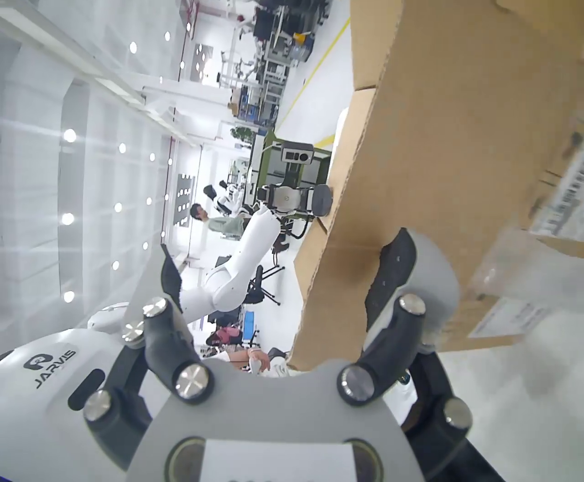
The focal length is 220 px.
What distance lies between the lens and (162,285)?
0.090 m

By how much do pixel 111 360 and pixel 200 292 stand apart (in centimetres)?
28.1

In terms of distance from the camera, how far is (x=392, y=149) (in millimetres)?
100

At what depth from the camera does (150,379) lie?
365mm

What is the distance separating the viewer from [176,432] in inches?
1.88

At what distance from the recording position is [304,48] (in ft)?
12.483

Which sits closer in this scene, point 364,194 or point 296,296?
point 364,194

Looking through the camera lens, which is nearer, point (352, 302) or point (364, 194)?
point (364, 194)

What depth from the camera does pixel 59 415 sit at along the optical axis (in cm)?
24.7

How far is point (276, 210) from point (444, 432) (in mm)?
437

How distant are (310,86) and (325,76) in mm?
640

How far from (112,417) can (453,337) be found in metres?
0.242

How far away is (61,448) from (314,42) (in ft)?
17.215

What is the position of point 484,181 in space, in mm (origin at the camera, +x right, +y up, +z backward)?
(112, 30, -112)

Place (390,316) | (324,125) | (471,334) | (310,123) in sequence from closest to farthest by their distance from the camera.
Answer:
(390,316) → (471,334) → (324,125) → (310,123)

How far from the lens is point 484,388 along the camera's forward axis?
25.2 cm

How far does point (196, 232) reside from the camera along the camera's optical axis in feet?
22.250

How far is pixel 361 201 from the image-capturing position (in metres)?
0.112

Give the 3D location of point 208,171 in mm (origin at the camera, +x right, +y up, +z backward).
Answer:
(-2355, 2021, -6882)

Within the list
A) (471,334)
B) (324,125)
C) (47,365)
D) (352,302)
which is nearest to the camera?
(352,302)

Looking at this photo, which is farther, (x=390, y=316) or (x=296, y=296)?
(x=296, y=296)

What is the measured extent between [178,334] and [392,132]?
11.9 cm

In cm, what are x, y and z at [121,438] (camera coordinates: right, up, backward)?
(-4.4, -5.6, -5.5)
